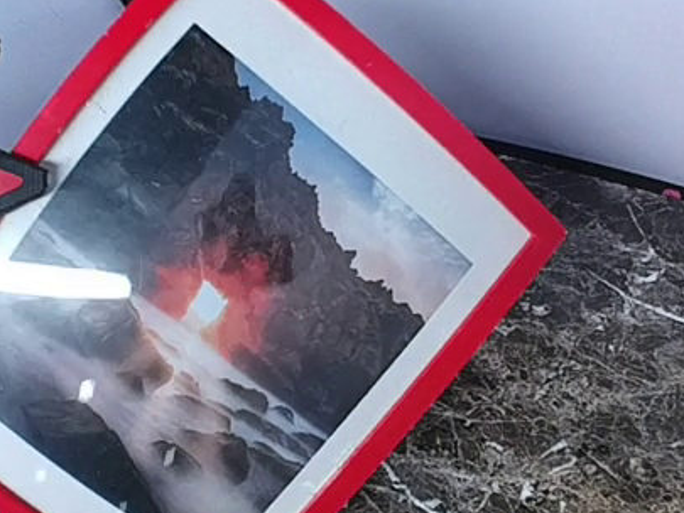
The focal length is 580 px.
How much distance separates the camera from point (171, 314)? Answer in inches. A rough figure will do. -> 15 in
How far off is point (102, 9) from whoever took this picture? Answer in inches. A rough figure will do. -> 31 in
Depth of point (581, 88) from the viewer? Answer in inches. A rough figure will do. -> 21 in
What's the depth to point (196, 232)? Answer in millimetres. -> 373 mm
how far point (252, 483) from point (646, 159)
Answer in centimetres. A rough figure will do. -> 49 cm
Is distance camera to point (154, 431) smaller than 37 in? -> Yes
